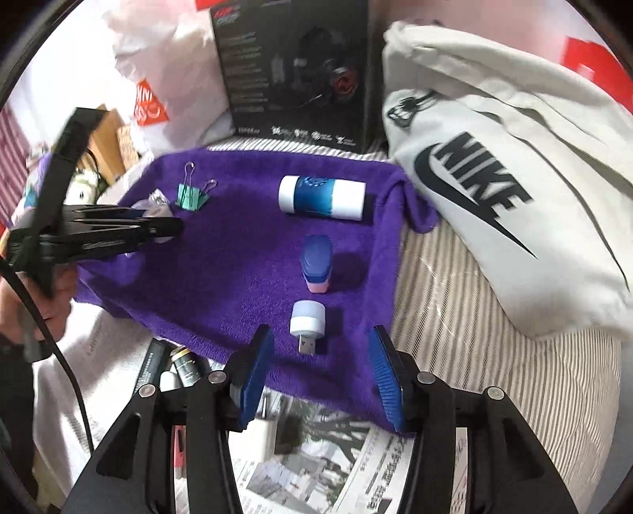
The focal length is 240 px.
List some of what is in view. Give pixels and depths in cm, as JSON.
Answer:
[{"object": "grey Nike bag", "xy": [494, 190], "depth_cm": 13.9}, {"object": "white USB plug", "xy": [306, 322], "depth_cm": 14.9}, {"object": "bedding", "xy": [474, 336], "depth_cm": 16.2}]

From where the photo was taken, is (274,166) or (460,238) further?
(274,166)

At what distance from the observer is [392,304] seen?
0.474 feet

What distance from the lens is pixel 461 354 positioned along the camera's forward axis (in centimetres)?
15.6

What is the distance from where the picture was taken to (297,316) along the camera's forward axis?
0.153 m

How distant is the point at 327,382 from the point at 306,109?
29.9 centimetres

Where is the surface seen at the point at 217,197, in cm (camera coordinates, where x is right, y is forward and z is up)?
(-11.7, 24.9, 8.1)

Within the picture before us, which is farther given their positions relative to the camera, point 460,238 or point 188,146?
point 188,146

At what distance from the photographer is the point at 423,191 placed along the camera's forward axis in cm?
21.6

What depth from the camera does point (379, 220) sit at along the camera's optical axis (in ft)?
0.655

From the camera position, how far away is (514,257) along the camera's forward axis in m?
0.138

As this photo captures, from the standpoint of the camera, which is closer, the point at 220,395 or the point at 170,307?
the point at 220,395

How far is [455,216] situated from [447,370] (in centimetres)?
13.0

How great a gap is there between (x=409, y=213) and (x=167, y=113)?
1.123ft

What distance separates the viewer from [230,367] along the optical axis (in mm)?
80

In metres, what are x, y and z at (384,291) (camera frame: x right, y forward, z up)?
(0.040, 0.149, -0.014)

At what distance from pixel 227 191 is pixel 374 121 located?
19.8cm

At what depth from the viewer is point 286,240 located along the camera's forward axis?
211 millimetres
